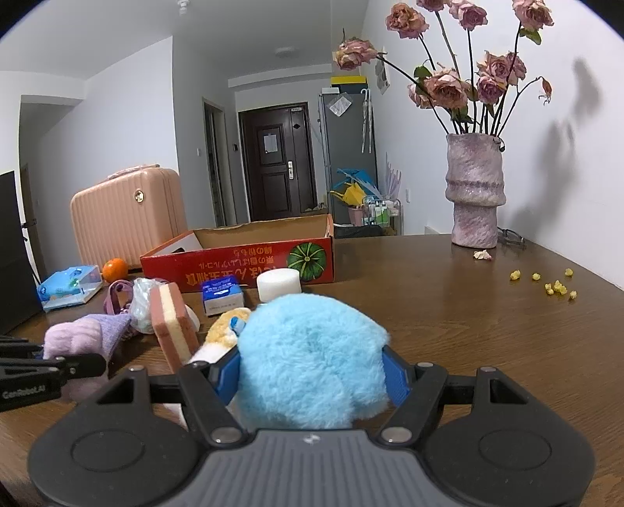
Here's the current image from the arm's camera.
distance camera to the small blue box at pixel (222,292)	0.38 meters
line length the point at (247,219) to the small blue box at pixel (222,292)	4.76 meters
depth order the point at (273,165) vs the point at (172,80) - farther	The point at (273,165)
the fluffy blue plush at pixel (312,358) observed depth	0.12 meters
